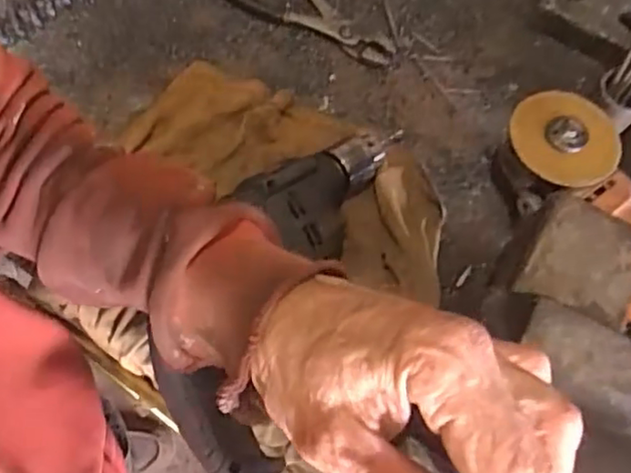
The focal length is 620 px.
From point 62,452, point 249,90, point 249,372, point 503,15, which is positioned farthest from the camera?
point 503,15

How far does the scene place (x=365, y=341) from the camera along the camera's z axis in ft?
0.748

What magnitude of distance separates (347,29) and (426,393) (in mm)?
451

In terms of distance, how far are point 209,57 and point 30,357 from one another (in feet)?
1.113

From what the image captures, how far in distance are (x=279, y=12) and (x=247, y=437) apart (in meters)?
0.401

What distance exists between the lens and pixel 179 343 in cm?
29.6

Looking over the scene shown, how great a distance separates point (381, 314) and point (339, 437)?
0.047 meters

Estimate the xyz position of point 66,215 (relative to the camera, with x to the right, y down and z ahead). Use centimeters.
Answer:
(-12.1, -1.0, 28.6)

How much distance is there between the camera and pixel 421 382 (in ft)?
0.716

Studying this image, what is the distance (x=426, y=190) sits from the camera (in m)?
0.559

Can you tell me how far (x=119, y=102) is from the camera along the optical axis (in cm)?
54.2

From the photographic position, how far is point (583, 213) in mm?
407

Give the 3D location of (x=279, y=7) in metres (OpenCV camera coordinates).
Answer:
(-0.039, -0.227, 0.601)

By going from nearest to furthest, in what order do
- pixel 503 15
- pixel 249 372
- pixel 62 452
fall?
pixel 249 372, pixel 62 452, pixel 503 15

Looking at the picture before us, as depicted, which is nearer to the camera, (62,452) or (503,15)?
(62,452)

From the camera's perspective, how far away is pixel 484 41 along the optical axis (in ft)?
2.014

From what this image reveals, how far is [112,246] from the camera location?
0.923 feet

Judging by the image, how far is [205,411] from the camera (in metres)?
0.394

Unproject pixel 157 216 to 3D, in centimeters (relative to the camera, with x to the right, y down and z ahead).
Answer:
(-7.3, -1.0, 27.5)

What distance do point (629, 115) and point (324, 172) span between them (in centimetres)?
24.3

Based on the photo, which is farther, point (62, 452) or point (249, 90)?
point (249, 90)

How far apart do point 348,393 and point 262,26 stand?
0.453 m
